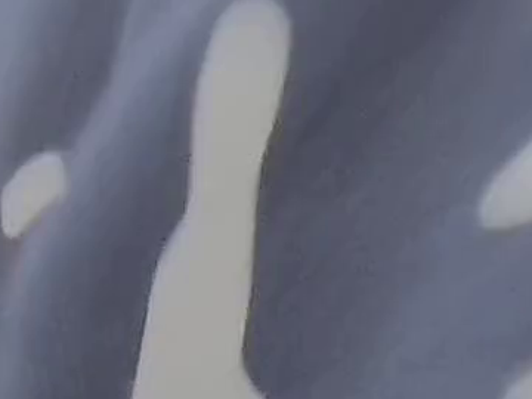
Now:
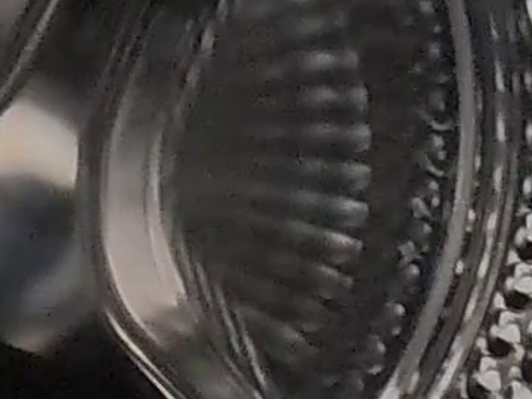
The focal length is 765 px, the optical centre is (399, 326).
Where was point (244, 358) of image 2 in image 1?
hidden
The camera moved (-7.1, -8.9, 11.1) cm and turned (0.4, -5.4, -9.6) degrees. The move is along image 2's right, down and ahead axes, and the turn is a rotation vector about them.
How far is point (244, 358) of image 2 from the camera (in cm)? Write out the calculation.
Match in image 1: hidden, so can't triangulate
Depth ≈ 36.4 cm
